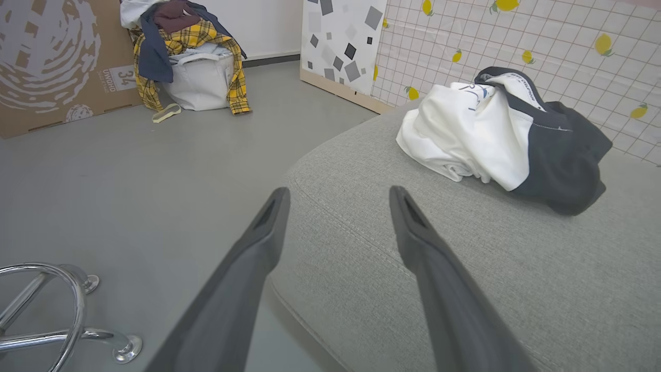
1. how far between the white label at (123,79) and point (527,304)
Straight line: 58.5 in.
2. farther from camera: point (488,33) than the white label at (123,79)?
no
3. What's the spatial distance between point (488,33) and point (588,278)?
Close to 37.1 in.
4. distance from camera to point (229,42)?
Somewhere near 42.8 in.
